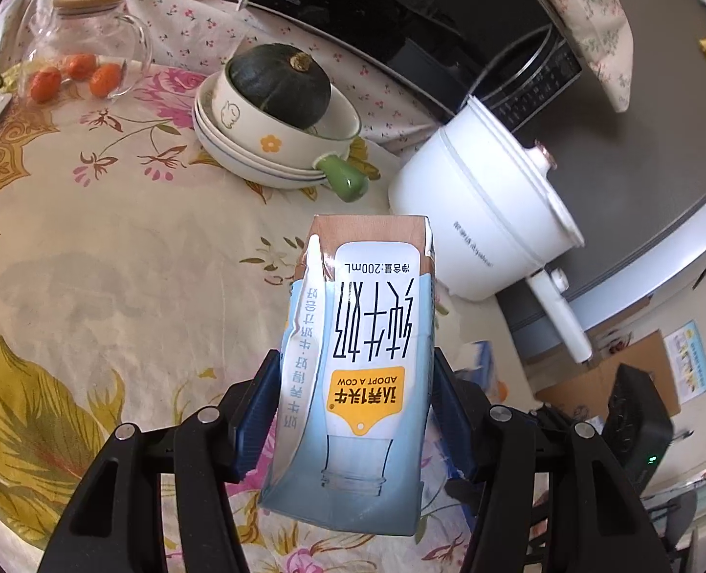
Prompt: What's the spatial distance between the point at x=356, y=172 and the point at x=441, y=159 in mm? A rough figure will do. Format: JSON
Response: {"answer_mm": 114}

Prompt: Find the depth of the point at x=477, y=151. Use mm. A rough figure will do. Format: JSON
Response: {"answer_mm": 262}

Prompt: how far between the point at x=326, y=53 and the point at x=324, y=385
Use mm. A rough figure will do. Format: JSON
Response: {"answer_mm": 408}

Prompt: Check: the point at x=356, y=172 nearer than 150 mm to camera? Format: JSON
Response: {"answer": false}

